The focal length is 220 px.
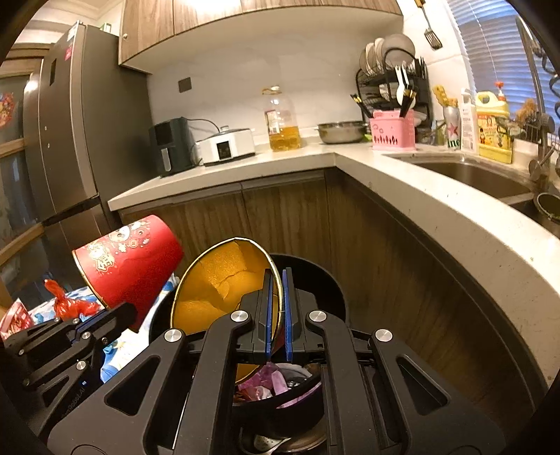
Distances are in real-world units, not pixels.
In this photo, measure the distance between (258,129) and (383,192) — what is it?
994 mm

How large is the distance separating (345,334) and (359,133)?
106.1 centimetres

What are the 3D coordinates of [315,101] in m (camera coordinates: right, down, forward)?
(0.224, -0.703, 1.077)

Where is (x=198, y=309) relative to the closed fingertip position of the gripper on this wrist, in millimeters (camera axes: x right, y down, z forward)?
(-58, 27, 9)

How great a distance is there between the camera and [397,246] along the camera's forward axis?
0.351 metres

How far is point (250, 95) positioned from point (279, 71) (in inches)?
9.02

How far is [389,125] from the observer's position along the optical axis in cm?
54.5

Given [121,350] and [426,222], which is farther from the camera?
[121,350]

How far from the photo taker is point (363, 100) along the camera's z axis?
3.407 feet

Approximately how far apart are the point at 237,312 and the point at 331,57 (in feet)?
4.548

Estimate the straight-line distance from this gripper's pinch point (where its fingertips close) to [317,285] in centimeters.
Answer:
15.4

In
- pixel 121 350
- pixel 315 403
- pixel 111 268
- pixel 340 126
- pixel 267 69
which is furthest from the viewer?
pixel 267 69

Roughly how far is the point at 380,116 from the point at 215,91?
3.106 feet

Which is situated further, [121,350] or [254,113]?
[254,113]

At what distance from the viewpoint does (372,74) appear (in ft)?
2.636

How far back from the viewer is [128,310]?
116mm

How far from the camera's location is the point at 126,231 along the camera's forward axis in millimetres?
141

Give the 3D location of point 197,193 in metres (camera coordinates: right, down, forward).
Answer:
(-0.293, -0.110, 0.743)

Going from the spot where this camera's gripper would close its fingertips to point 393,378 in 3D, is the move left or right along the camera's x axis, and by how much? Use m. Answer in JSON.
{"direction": "right", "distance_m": 0.035}

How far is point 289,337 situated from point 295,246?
0.758m

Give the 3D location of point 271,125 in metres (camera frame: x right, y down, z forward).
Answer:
(-0.027, -0.468, 0.946)

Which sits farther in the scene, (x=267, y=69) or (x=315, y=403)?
(x=267, y=69)

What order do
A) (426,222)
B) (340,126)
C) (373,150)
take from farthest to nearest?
(340,126) > (373,150) > (426,222)

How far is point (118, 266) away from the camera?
0.121 metres

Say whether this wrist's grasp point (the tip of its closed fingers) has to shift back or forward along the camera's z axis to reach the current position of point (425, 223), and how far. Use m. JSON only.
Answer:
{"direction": "forward", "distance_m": 0.080}

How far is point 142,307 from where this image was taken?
13.1cm

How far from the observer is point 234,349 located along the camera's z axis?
6.5 cm
